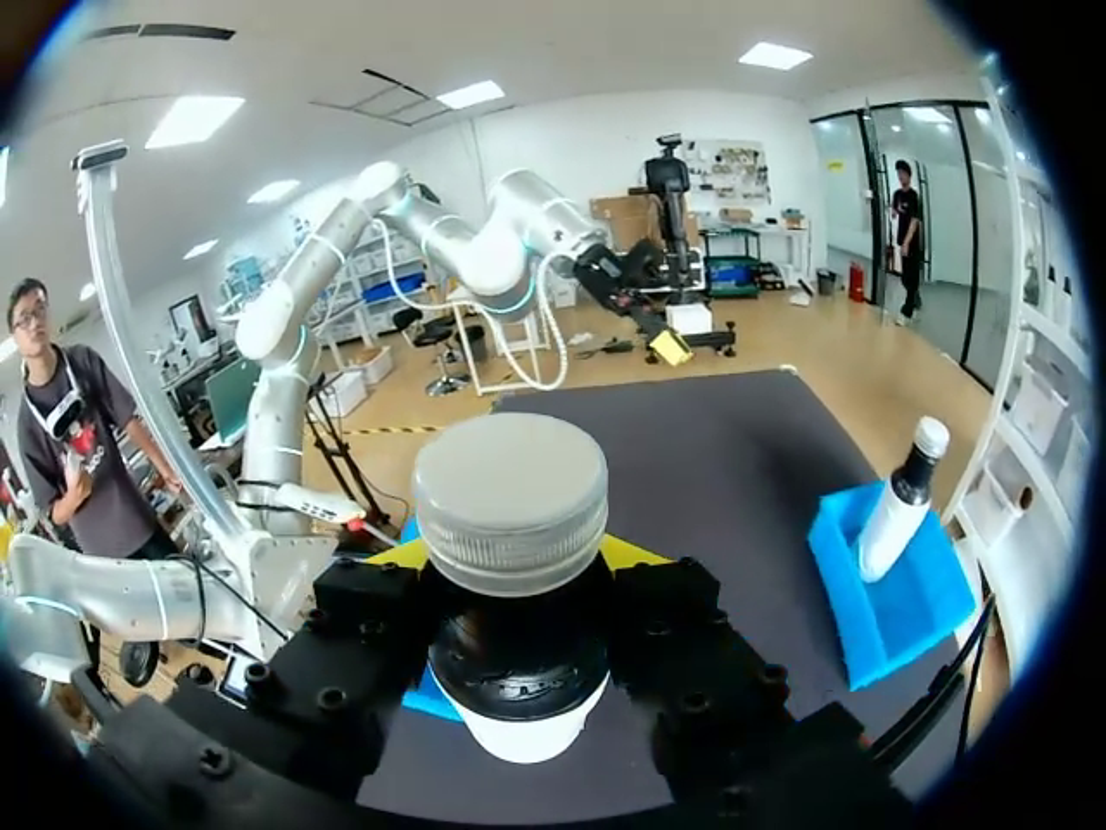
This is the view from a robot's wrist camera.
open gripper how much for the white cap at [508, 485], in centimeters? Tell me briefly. To fit around the white cap at [508, 485], the fingers should spread 4.1 centimeters.
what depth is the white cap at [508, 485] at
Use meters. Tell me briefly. The distance between the lens and the white cap at [508, 485] is 0.076 meters.
